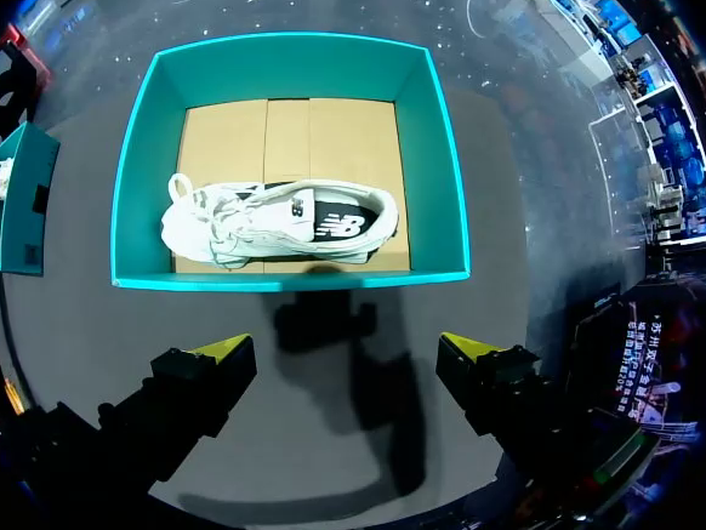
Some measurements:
Along the camera's viewing axis, how much farther is pixel (559, 217) than pixel (191, 158) (inches)? Return JSON.
Answer: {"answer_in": 44.8}
How far does the camera sit from pixel (195, 309) (inches)? Return JSON.
Answer: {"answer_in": 12.5}
Is it the case that pixel (500, 320) lies farther from the camera than pixel (356, 147)? Return JSON.
Answer: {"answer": true}
distance from camera to pixel (563, 237) (inches)? Return JSON.
Answer: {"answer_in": 57.2}
Along the viewing direction, how far away is pixel (561, 309) (inches)? Return JSON.
Answer: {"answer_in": 57.0}
